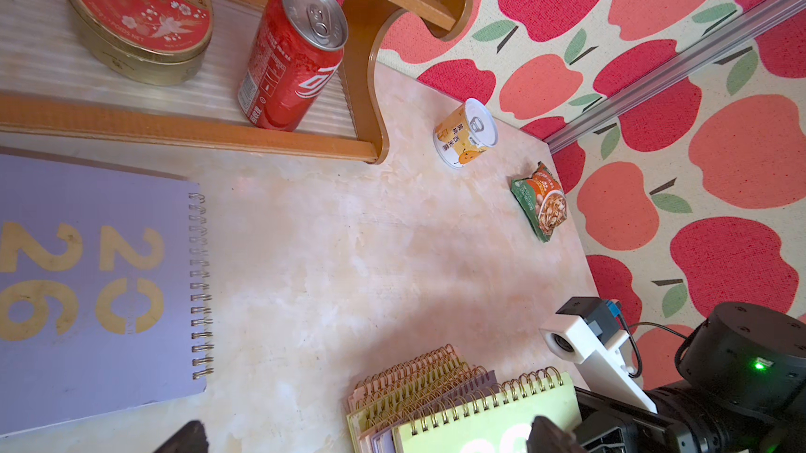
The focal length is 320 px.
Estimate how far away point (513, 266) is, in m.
0.51
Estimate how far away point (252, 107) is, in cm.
28.6
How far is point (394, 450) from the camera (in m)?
0.23
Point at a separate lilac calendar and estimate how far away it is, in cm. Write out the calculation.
Location: (53, 292)
Edges: (64, 163), (64, 421)
Span in the image = 421 - 163 = 258 px
Physical span ~ 14.7 cm
Distance = focal length * physical span / span in the image = 320 * 14.7 / 258 = 18.2 cm
